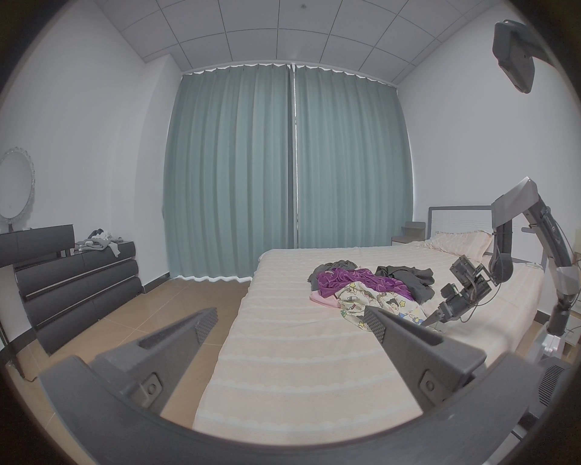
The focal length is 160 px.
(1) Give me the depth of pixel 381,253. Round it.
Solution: 1.2 meters.
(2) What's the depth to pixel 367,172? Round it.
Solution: 1.8 meters.
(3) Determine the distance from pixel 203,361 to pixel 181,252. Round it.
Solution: 1.4 meters.
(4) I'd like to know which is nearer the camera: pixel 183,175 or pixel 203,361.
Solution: Pixel 203,361.
